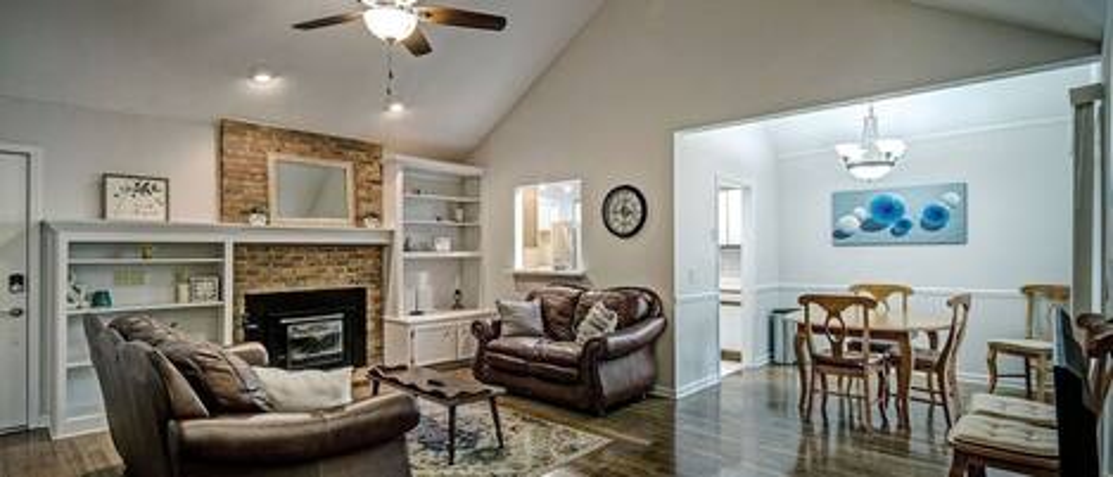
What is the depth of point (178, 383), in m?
2.436
